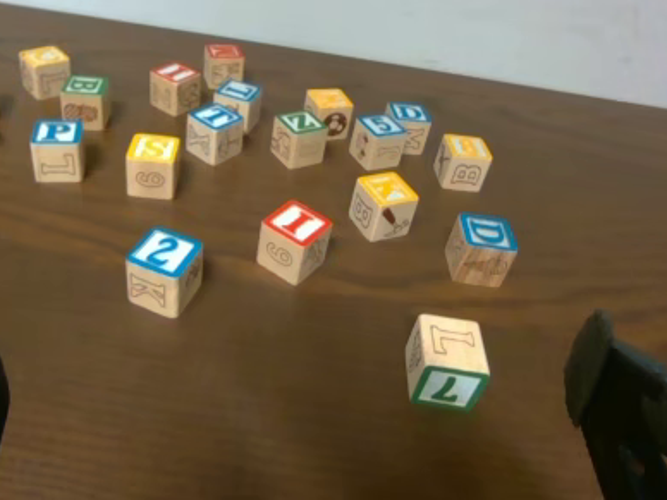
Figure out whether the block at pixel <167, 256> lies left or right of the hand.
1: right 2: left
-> 2: left
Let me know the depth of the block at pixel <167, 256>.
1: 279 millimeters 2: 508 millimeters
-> 1: 279 millimeters
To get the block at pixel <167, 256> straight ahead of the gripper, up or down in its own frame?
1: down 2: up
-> 1: down
